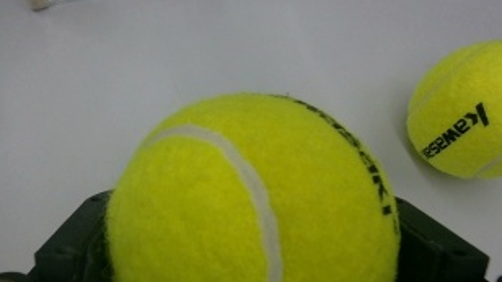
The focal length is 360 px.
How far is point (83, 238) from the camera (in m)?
0.07
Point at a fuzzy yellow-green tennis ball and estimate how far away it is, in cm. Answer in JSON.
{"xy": [253, 220], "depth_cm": 5.9}
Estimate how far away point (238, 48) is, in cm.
21.6
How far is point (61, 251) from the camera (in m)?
0.07
